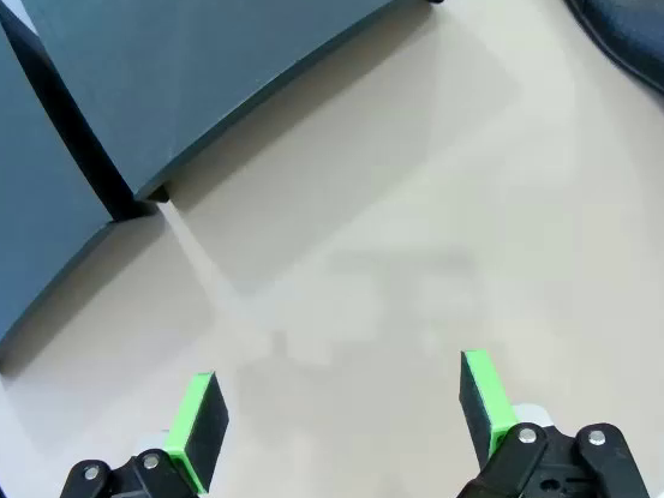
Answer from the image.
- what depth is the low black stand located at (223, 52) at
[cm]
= 20.1
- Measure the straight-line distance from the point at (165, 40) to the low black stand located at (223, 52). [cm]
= 3.5
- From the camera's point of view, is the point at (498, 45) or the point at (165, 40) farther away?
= point at (498, 45)
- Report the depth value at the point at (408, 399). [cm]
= 23.7
